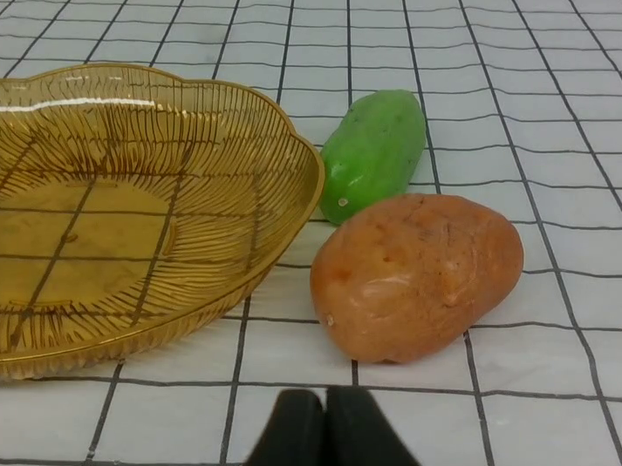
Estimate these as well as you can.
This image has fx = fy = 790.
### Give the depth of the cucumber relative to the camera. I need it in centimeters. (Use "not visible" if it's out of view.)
39.6

